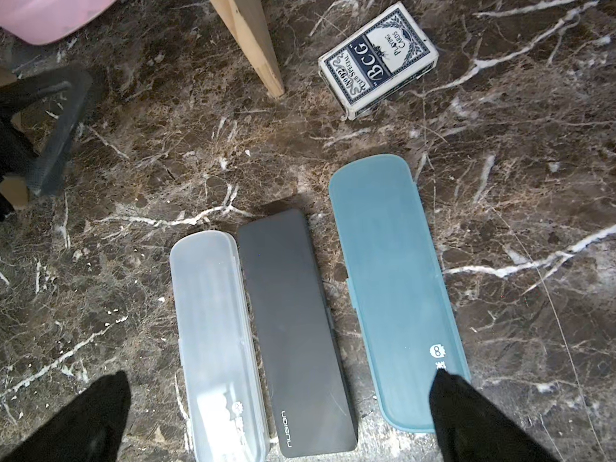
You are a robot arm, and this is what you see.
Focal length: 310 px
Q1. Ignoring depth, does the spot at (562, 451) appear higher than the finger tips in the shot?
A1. no

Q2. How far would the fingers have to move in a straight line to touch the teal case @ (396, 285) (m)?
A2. 0.205

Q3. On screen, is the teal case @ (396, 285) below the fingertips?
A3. no

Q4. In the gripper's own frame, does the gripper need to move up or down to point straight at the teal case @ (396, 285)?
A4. down

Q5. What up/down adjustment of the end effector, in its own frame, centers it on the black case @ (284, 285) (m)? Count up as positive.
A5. -0.103

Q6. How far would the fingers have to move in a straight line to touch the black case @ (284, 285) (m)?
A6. 0.199

